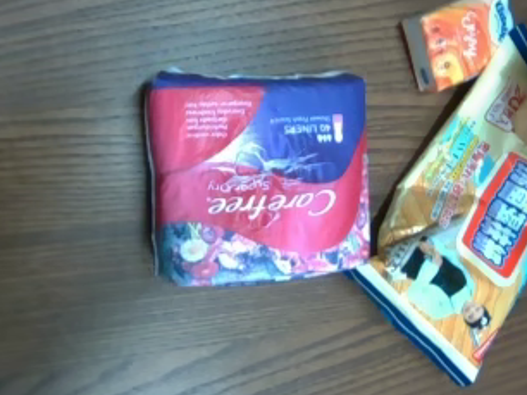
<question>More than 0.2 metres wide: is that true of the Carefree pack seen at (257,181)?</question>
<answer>no</answer>
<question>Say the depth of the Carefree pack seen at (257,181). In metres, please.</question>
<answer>It's 0.319 metres away.</answer>
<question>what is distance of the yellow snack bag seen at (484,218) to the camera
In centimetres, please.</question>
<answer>Roughly 39.1 centimetres from the viewpoint.</answer>
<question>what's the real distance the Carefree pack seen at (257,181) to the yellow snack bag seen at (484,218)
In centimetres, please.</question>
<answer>Just about 17.8 centimetres.</answer>
